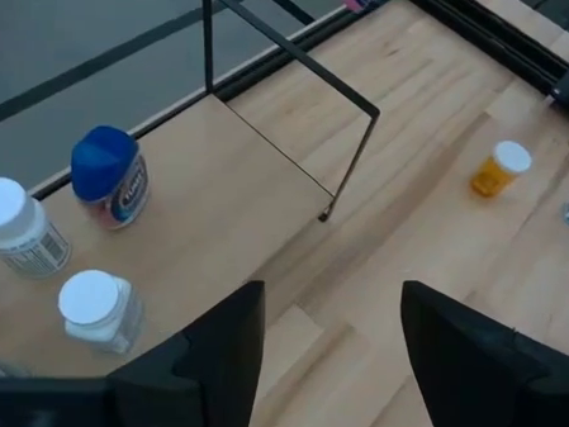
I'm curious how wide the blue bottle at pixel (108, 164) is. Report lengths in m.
~0.061 m

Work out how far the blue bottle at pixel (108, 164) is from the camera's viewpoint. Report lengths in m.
~0.327 m

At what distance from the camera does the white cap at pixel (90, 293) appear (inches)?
~11.3 in

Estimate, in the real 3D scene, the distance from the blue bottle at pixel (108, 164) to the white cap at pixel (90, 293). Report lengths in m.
~0.106 m

